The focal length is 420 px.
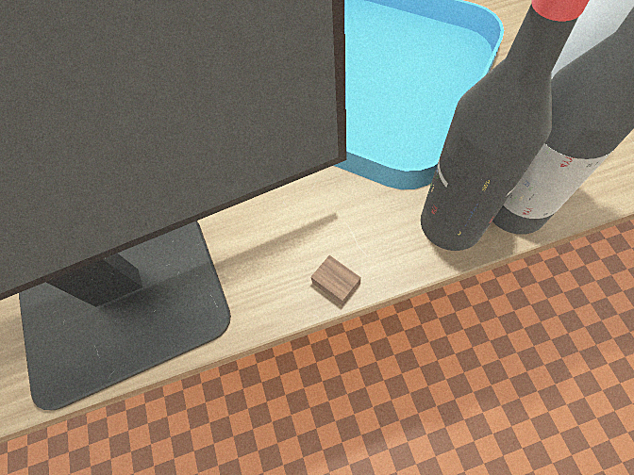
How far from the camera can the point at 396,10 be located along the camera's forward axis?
0.663 m

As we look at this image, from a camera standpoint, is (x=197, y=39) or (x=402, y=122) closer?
(x=197, y=39)

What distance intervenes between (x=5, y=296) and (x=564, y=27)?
18.86 inches

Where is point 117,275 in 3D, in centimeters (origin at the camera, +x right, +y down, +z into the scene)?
(-20.9, 4.0, 44.1)

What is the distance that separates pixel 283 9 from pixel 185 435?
4.226 feet

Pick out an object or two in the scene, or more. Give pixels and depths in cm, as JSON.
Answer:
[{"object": "monitor", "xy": [102, 164], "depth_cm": 29.4}, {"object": "block", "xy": [336, 280], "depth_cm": 45.7}]

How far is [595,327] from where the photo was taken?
1.289m

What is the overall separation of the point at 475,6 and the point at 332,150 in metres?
0.394

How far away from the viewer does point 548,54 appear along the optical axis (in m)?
0.259

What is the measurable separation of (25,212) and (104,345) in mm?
206

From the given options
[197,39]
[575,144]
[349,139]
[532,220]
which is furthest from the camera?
[349,139]

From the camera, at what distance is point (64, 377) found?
446mm

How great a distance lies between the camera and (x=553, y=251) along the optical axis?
1406 mm

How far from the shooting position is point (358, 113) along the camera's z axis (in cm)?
57.9

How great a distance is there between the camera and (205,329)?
17.97 inches

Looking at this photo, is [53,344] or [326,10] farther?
[53,344]

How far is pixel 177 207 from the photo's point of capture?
370mm

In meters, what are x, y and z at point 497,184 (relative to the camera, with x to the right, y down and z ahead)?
(0.156, -0.046, 0.354)
